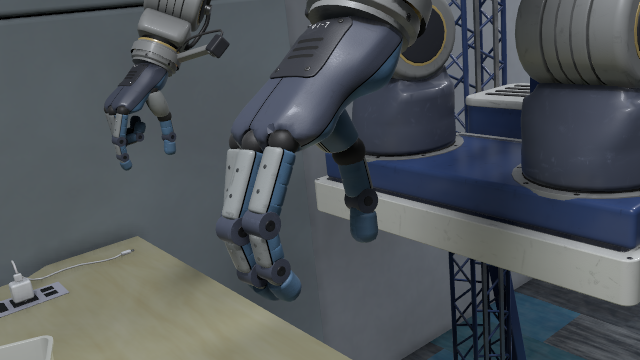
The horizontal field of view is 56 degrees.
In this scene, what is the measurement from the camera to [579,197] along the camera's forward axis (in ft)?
1.863

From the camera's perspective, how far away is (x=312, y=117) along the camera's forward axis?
10.59 inches

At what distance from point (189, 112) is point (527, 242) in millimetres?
982

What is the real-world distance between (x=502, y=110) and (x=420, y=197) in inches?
13.08

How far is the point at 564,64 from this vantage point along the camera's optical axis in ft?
1.885

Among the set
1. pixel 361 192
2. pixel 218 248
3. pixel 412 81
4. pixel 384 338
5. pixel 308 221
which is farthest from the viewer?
pixel 384 338

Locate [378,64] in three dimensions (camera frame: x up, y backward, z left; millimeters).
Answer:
(55, -287, -28)

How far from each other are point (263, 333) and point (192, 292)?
21.2 cm

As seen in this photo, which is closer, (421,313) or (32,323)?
(32,323)

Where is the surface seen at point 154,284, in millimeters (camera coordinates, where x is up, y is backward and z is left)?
(-190, -1100, 301)

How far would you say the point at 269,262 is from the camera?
27.1 cm

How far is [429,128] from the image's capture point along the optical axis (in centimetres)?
76.6

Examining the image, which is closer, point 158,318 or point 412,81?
point 412,81

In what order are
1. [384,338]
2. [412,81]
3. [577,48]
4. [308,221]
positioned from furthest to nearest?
[384,338], [308,221], [412,81], [577,48]

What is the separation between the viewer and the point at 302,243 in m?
1.687

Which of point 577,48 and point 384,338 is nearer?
point 577,48

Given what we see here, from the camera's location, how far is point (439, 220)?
68.4 centimetres

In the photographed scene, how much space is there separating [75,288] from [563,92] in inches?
36.00

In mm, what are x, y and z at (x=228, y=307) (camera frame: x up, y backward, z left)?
(-208, -985, 149)

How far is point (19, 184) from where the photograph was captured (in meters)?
1.201

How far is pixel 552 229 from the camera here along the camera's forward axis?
0.595 meters

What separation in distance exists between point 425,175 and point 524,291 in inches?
76.27

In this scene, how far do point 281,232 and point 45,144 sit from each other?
648 mm
